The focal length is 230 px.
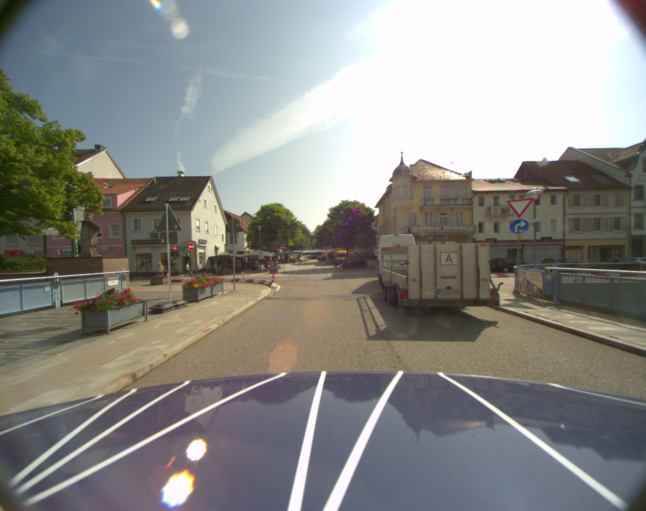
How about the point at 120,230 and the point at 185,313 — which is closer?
the point at 185,313

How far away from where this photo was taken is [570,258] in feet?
90.5

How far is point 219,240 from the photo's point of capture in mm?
34763

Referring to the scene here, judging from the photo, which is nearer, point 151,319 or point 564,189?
point 151,319

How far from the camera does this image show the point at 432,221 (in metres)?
26.8

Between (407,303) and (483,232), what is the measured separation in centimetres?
2827

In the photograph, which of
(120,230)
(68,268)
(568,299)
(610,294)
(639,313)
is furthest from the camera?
(120,230)

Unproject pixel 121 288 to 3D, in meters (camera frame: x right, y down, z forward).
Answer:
(-8.26, 1.23, 9.23)

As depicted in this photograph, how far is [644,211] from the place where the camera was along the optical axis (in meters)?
27.3

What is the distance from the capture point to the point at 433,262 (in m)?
5.22

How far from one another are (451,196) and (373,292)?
2261cm

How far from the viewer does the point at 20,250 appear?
2600 cm

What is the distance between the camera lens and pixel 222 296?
30.7 ft

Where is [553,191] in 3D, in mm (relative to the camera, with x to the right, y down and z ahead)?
(27232, -7826, 26977)

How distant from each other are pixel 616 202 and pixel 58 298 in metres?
48.3

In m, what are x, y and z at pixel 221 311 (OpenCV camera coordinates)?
(-3.09, 1.61, 6.82)

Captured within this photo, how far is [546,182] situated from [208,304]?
4031 centimetres

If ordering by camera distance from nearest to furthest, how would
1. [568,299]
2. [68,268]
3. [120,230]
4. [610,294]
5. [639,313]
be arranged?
[639,313] < [610,294] < [568,299] < [68,268] < [120,230]

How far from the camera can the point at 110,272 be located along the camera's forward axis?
9211mm

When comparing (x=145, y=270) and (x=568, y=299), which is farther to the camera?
(x=145, y=270)

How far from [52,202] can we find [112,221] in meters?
17.7

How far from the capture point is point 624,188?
27067 mm

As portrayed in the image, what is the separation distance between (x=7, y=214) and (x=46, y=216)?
155 inches
